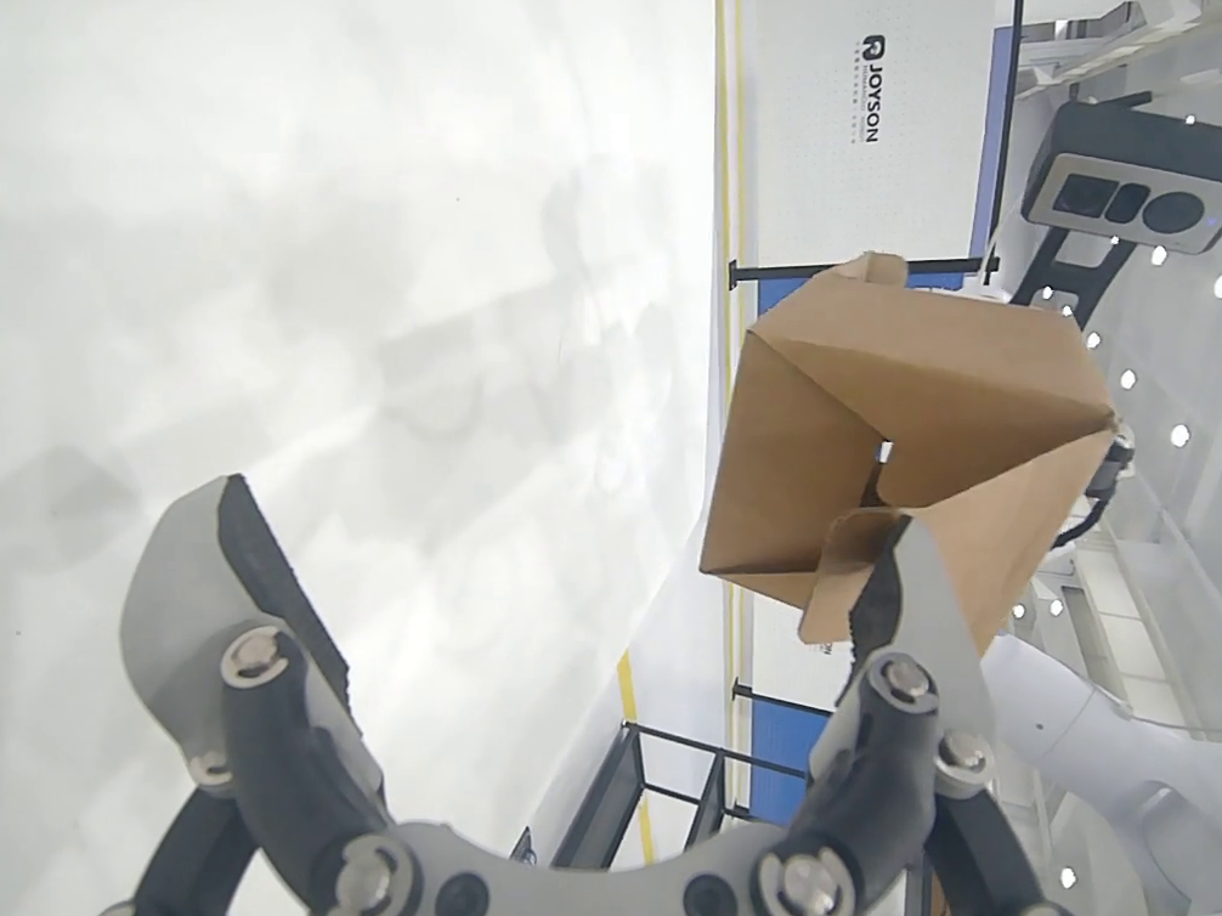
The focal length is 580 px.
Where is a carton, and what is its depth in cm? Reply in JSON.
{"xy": [988, 405], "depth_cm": 12.7}
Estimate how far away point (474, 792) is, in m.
0.325
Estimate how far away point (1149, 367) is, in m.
4.773
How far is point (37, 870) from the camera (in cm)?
12.9
